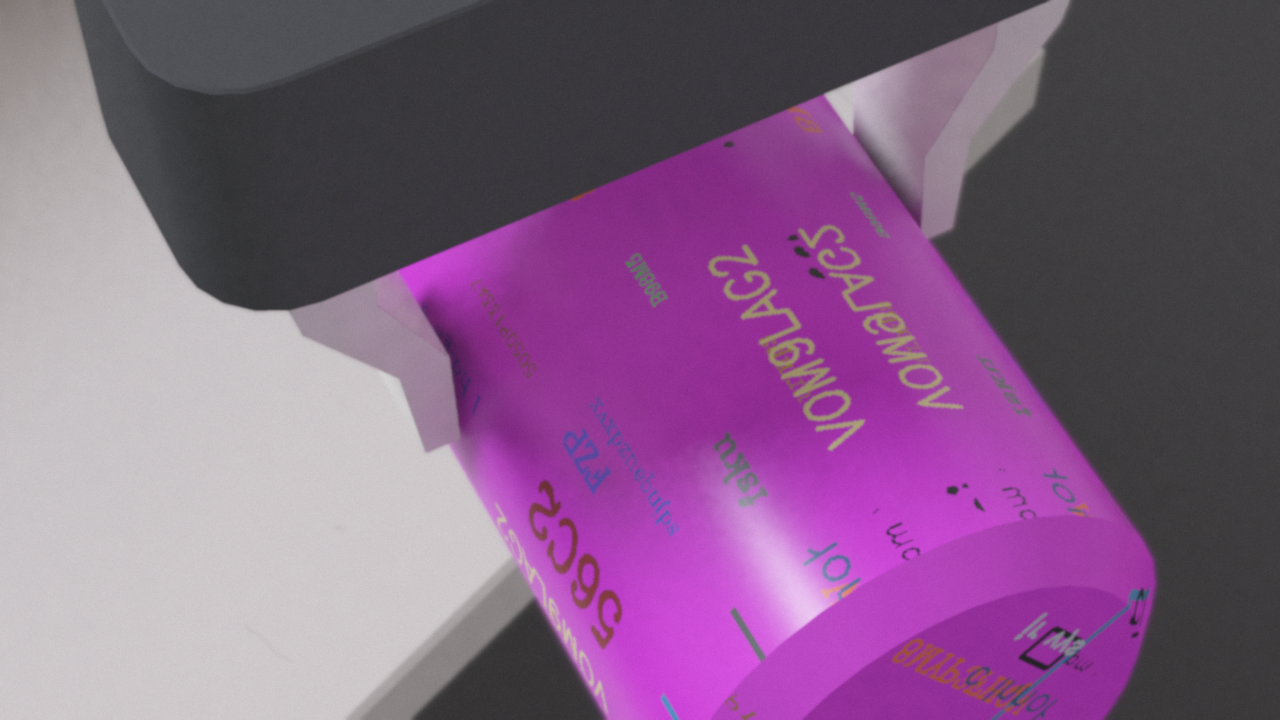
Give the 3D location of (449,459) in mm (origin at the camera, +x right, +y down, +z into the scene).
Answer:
(-47, 24, 862)

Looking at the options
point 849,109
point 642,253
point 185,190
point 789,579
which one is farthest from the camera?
point 849,109

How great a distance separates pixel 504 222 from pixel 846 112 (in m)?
0.52

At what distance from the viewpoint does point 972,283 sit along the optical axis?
6.331 ft

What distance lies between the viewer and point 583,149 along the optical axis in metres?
0.40

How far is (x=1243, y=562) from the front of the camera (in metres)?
1.85

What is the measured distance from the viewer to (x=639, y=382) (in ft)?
1.42

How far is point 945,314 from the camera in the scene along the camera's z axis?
1.452 ft

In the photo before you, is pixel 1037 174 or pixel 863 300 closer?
pixel 863 300

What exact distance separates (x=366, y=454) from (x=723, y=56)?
0.47 metres

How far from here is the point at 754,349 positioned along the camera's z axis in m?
0.43

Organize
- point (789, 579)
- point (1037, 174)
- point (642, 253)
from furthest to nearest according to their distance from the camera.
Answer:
point (1037, 174) > point (642, 253) > point (789, 579)

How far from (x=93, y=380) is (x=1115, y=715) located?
1.02 m

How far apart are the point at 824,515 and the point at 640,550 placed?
0.99 inches

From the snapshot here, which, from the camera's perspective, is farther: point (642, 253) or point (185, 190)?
point (642, 253)

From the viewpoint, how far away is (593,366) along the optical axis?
1.436 ft

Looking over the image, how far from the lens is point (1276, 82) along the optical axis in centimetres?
200.1

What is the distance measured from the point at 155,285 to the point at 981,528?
19.66 inches

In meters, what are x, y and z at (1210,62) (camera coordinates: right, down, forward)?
(0.326, -0.170, 2.007)

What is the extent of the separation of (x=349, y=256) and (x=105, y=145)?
52.1 centimetres

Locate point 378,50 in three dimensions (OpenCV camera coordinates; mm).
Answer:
(-28, -33, 374)

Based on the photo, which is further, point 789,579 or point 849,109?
point 849,109

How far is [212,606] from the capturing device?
840 mm
